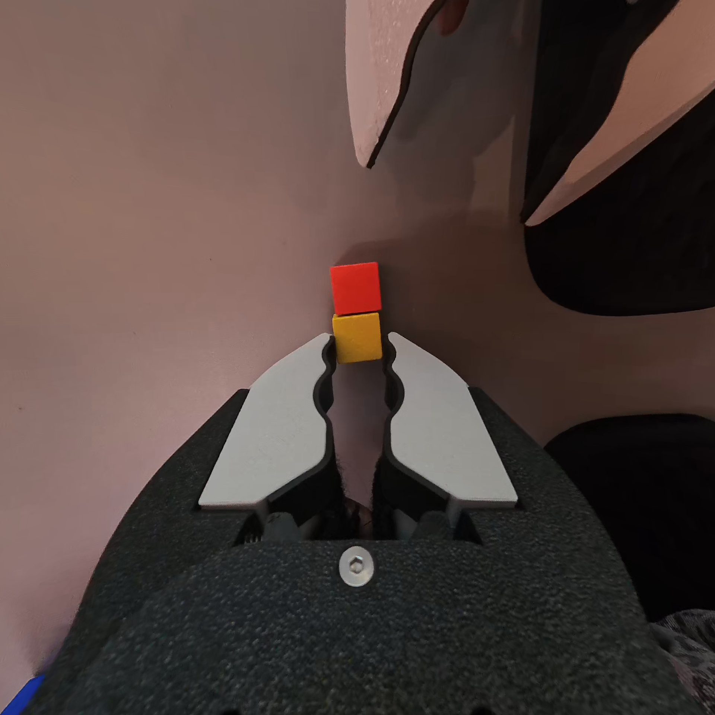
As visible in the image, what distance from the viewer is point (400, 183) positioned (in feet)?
0.436

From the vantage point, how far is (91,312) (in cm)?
14.5

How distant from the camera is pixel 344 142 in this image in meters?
0.128

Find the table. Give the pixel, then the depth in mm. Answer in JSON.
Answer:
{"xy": [154, 232], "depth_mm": 136}

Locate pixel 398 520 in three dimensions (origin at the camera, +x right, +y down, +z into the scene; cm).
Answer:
(2.5, 10.0, 18.4)

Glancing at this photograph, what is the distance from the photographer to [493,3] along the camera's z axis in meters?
0.115

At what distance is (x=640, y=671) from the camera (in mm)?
42

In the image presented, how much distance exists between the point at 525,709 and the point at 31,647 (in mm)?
344

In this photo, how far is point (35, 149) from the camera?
0.124 m

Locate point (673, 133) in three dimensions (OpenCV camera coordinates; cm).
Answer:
(11.8, -8.3, 11.2)

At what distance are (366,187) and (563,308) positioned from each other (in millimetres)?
114

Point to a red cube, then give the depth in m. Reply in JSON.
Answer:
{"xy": [355, 288], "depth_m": 0.126}

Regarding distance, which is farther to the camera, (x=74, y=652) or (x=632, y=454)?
(x=632, y=454)

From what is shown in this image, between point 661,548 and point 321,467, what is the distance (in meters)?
0.233

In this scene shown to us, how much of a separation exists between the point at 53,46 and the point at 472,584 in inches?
8.50

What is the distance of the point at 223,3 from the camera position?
4.44 inches

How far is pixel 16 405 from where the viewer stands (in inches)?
6.20

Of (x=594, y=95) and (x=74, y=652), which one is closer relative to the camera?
(x=74, y=652)

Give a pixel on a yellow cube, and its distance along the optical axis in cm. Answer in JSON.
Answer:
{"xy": [358, 338], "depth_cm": 12.9}
